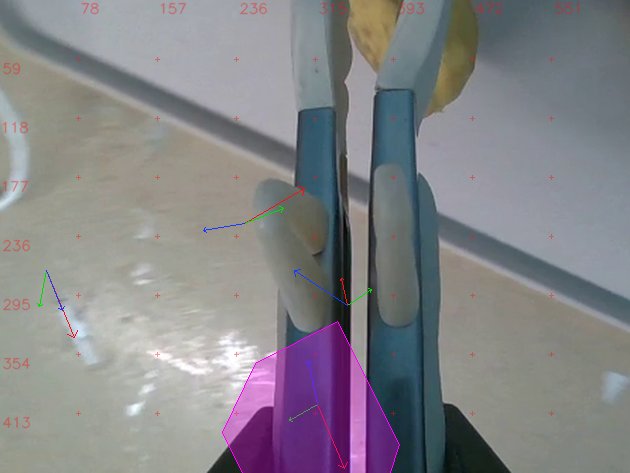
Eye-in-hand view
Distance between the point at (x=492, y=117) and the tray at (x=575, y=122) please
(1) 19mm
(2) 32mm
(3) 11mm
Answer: (2) 32mm
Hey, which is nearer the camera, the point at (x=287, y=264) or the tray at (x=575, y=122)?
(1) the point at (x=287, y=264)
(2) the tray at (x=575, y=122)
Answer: (1) the point at (x=287, y=264)
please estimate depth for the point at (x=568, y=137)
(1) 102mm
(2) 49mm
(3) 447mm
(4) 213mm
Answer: (4) 213mm
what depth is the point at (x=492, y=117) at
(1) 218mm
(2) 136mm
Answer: (1) 218mm
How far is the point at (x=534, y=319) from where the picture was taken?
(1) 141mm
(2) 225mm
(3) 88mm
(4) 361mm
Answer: (2) 225mm
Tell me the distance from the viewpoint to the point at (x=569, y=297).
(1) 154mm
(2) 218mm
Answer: (2) 218mm
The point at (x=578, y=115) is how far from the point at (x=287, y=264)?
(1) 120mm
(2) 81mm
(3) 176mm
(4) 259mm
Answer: (3) 176mm
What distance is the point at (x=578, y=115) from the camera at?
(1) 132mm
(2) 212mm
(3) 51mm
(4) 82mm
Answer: (2) 212mm
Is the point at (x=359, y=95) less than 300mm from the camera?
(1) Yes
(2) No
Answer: (1) Yes
